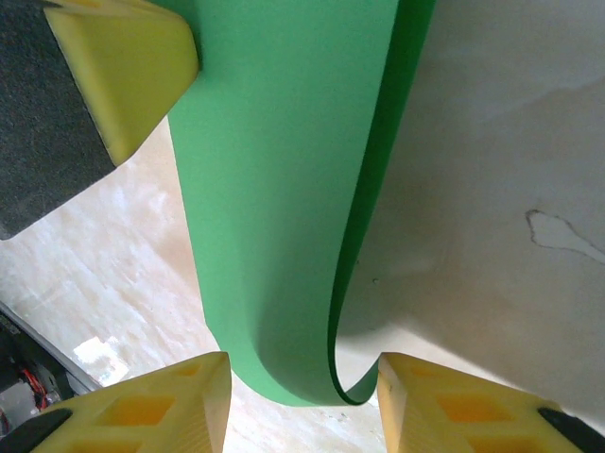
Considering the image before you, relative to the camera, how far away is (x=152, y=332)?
199 millimetres

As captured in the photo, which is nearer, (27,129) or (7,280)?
(27,129)

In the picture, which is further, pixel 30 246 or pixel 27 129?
pixel 30 246

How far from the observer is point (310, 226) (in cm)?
10.4

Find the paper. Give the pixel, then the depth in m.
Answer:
(273, 188), 0.107 m

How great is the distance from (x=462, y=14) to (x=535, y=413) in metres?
0.072

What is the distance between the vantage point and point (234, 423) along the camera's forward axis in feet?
0.610

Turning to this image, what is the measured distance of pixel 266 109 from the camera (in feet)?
0.321

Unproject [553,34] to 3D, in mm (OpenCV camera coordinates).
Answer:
(43, -33, 62)

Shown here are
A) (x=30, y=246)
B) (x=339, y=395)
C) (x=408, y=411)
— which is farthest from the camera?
(x=30, y=246)

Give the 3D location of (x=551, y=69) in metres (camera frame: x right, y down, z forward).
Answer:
(0.044, -0.028, 0.064)

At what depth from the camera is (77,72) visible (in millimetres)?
75

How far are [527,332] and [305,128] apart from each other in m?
0.071

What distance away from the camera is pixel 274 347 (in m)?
0.132

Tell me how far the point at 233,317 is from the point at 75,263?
0.140m

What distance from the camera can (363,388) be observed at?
0.379ft

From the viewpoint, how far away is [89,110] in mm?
80

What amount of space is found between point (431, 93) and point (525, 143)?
0.021 meters
